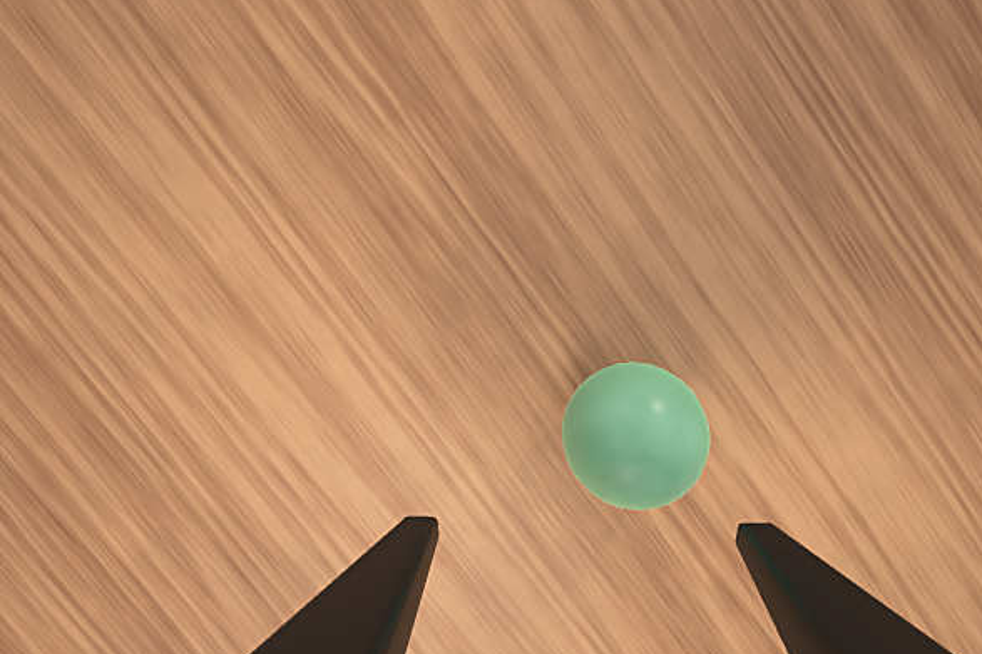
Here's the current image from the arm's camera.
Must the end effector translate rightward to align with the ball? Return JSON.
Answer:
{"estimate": true}
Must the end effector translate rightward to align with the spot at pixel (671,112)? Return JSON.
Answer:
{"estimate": true}
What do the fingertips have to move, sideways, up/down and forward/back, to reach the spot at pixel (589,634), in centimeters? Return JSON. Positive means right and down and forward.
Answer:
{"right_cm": 1, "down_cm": 7, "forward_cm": 3}
